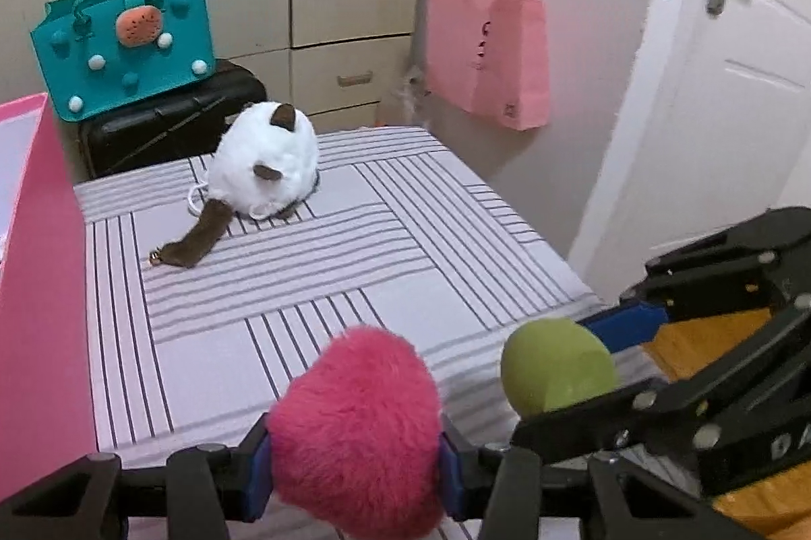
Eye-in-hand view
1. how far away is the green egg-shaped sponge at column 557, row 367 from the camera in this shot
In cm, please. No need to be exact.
16 centimetres
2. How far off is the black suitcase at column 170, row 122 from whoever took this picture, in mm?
802 millimetres
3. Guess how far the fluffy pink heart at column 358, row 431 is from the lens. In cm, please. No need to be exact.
13 centimetres
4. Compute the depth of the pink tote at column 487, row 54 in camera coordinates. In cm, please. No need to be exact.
88 centimetres
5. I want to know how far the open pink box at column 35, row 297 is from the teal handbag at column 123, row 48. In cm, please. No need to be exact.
71 centimetres
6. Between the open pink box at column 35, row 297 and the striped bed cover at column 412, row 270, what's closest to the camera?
The open pink box
